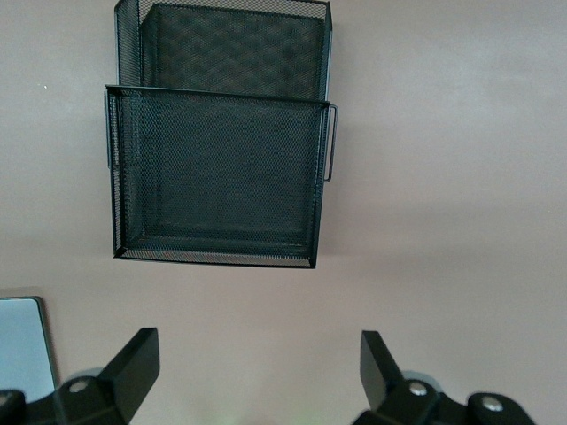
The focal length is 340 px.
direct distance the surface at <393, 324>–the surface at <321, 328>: 13.0 cm
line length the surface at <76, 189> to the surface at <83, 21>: 24.7 cm
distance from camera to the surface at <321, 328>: 60.6 cm
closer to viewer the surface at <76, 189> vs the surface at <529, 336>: the surface at <76, 189>
